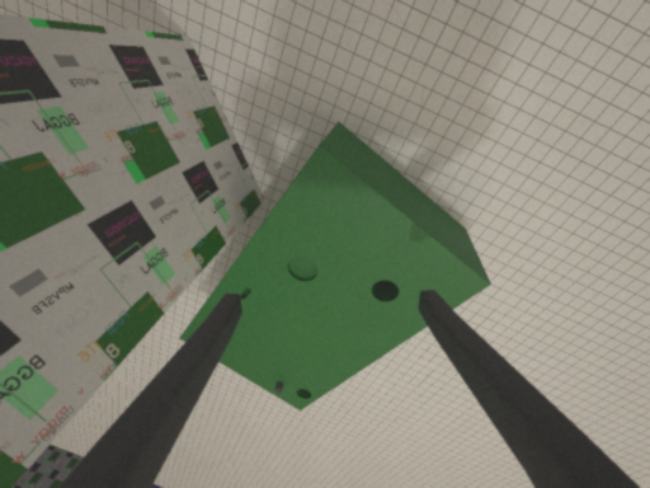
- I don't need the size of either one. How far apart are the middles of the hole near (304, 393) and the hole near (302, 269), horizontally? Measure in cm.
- 14 centimetres.
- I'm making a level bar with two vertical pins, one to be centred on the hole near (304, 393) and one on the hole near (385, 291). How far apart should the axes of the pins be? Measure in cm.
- 14 centimetres.
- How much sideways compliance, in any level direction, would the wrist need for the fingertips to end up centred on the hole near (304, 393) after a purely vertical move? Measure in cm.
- 17 centimetres.
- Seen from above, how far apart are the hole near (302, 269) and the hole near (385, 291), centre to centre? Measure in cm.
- 6 centimetres.
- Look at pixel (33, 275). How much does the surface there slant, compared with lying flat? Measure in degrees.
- 90 degrees.
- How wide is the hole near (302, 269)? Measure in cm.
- 2 centimetres.
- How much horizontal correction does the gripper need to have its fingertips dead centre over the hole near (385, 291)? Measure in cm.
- 5 centimetres.
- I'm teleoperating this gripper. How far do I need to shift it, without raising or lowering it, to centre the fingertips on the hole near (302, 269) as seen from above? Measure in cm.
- 4 centimetres.
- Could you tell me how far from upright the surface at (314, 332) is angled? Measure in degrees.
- 90 degrees.
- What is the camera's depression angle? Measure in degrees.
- 58 degrees.
